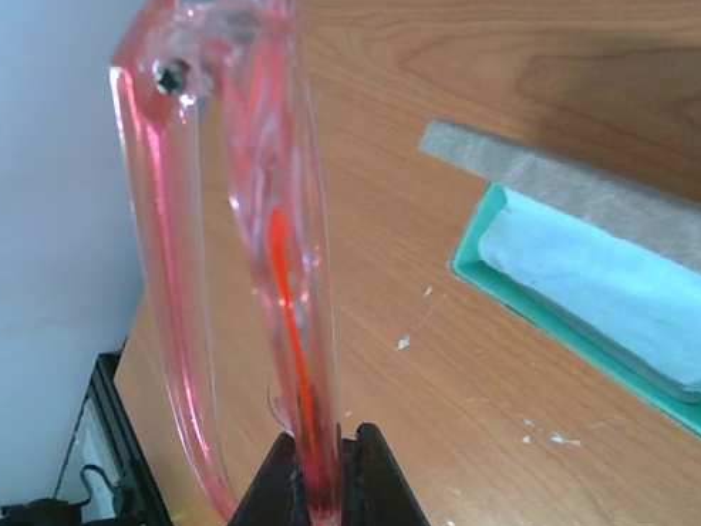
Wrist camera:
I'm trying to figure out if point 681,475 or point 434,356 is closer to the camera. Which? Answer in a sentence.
In the comparison between point 681,475 and point 434,356, the closer to the camera is point 681,475.
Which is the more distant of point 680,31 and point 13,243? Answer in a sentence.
Measured from the camera, the farther of point 680,31 and point 13,243 is point 13,243.
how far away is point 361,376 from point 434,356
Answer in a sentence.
Taking depth into account, point 434,356 and point 361,376 are 6.6 cm apart.
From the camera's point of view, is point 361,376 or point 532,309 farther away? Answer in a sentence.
When point 532,309 and point 361,376 are compared by camera distance, the farther is point 361,376.
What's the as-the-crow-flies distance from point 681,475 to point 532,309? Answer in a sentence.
The direct distance between point 681,475 and point 532,309 works out to 9.4 cm.
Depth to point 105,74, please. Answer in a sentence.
Point 105,74 sits 63.9 cm from the camera.
